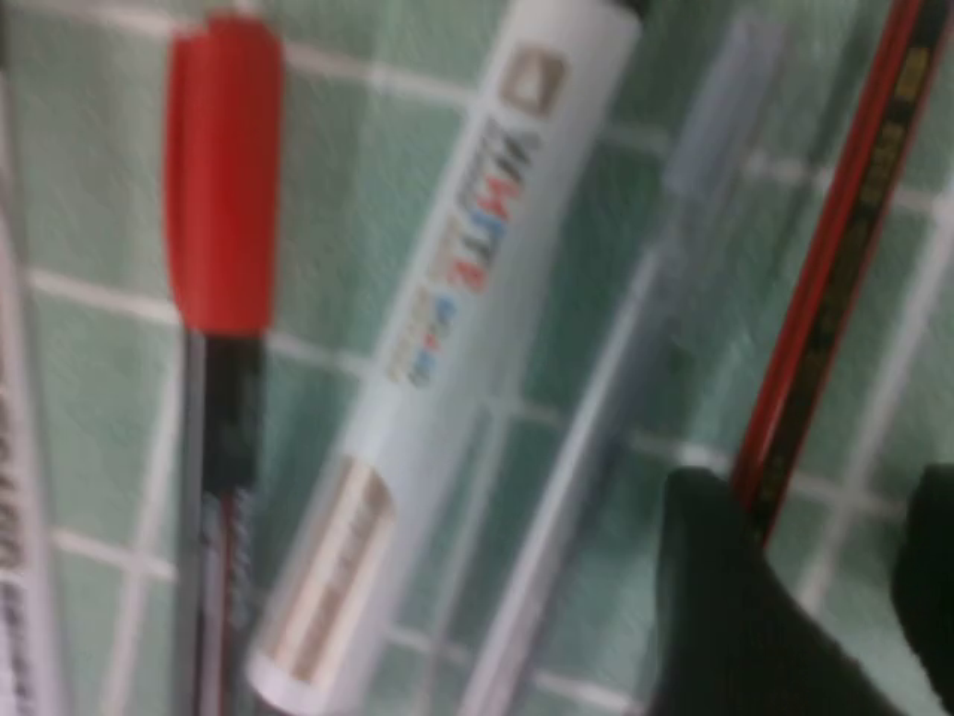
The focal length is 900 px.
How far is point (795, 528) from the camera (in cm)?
13.3
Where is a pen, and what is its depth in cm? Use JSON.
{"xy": [561, 52], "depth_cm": 11.5}
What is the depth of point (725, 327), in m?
0.130
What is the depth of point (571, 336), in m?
0.133
